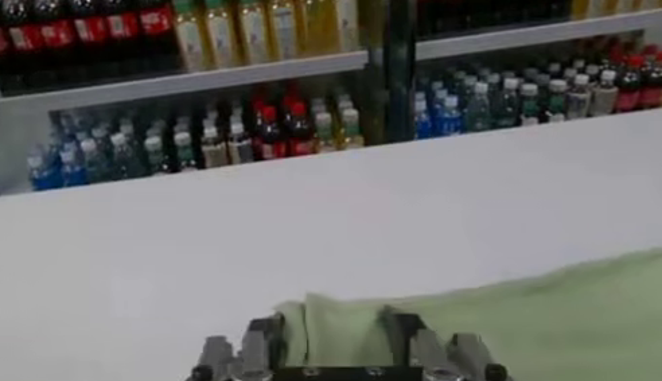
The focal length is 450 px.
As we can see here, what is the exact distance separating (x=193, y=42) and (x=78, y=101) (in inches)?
11.64

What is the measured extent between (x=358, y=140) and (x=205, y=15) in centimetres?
47.6

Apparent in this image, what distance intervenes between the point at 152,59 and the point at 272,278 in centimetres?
91.3

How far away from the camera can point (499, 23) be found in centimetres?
114.0

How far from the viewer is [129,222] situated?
0.336 meters

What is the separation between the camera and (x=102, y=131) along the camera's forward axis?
3.671 feet

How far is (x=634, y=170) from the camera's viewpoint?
35.5 cm

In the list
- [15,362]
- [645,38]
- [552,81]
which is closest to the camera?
[15,362]

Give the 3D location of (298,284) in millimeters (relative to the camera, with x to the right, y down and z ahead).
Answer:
(-21, 58, 270)

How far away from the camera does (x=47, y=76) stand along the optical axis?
0.995 m

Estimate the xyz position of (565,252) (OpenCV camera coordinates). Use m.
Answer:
(0.145, 0.039, 0.280)

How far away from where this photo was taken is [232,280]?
0.907ft

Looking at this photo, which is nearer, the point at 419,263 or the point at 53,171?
the point at 419,263

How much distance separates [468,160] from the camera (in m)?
0.382

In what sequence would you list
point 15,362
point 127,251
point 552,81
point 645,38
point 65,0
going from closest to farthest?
point 15,362, point 127,251, point 65,0, point 552,81, point 645,38

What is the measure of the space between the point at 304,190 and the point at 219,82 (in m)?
0.760

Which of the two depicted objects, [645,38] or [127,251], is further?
[645,38]

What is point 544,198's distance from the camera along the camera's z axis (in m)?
0.330

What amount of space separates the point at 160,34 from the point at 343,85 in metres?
0.518

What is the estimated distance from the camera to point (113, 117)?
48.24 inches

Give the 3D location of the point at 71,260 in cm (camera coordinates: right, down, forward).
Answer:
(-18.4, 4.9, 30.2)

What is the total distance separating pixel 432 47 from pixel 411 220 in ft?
2.874

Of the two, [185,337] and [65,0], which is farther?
[65,0]
